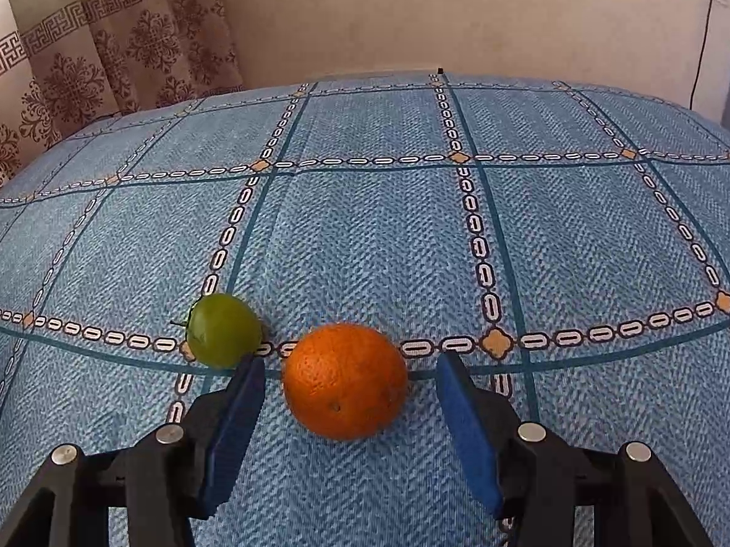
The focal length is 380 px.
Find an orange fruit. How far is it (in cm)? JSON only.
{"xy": [345, 379], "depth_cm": 10.5}
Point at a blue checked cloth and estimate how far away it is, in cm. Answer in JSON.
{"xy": [613, 268], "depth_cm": 15.0}
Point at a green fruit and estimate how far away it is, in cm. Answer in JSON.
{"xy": [222, 329], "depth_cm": 13.4}
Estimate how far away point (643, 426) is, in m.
0.101
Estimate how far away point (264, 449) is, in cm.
12.2
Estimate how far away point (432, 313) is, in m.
0.150
